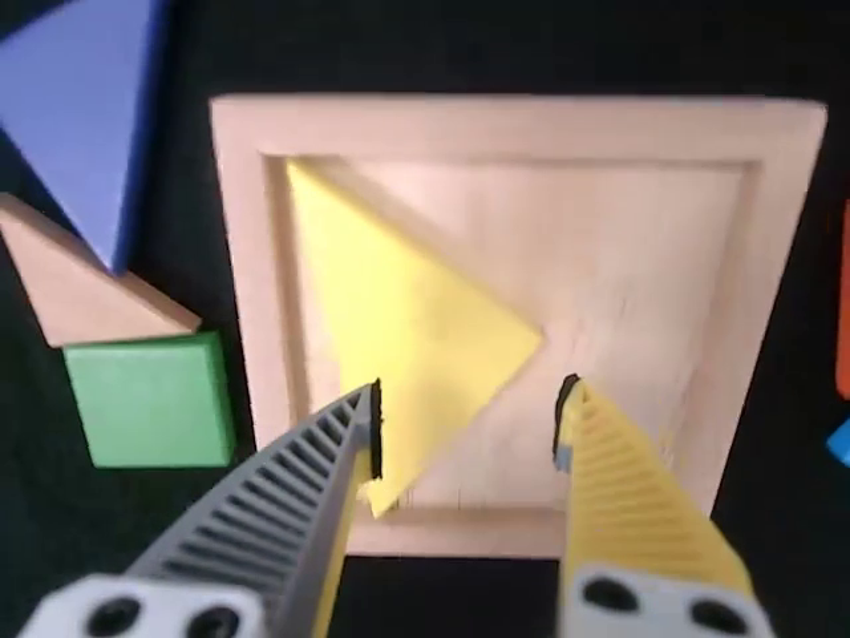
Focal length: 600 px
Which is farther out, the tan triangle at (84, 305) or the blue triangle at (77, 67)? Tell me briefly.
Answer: That's the tan triangle.
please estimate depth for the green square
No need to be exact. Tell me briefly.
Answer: About 149 mm.
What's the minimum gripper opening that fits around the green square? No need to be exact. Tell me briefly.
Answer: 37 mm or so.
